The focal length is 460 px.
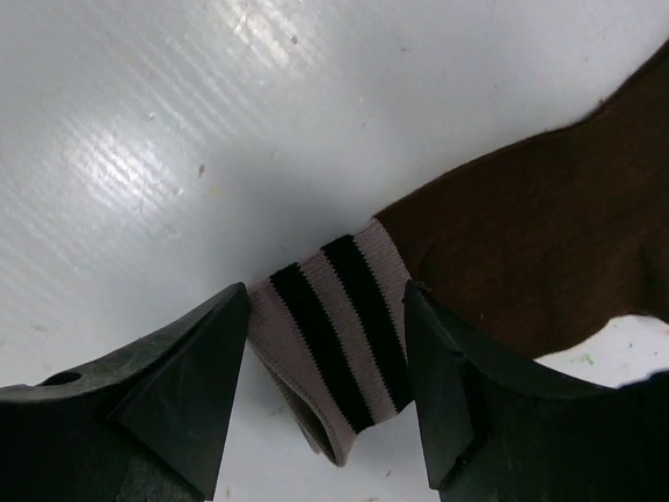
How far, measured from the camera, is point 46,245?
0.15 metres

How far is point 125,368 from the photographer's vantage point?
8.3 cm

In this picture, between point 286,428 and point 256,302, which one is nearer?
point 256,302

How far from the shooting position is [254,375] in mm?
169

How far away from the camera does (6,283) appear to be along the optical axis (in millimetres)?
149

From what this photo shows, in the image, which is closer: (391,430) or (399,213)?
(399,213)

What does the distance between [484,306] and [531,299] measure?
0.063 ft

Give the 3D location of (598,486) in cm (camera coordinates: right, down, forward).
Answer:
(2.5, 2.2, 4.2)

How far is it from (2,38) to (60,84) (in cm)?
1.9

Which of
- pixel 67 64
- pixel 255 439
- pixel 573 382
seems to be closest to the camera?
pixel 573 382

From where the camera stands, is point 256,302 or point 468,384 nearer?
point 468,384

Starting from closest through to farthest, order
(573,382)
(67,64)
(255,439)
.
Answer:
1. (573,382)
2. (67,64)
3. (255,439)

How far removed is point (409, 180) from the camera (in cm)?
15.8

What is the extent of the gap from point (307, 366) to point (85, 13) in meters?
0.13

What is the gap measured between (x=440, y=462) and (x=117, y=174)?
12.5 cm

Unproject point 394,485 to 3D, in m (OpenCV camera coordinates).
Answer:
(0.025, 0.098, 0.191)

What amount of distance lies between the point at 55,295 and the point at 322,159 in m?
0.10

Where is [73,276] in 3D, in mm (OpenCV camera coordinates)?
(-87, 8, 151)

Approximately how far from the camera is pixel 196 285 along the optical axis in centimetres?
15.8

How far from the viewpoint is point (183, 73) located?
0.460 feet

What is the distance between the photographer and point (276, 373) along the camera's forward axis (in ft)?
0.54

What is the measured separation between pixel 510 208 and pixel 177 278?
12.0 cm

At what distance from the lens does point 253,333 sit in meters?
0.16
